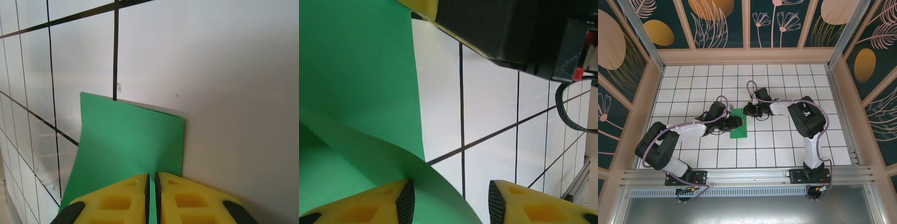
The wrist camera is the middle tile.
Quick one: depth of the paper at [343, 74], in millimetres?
Looks like 109 mm.
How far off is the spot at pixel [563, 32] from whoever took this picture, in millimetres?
Estimated at 84 mm.
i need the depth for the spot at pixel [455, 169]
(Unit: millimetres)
Close to 183 mm.
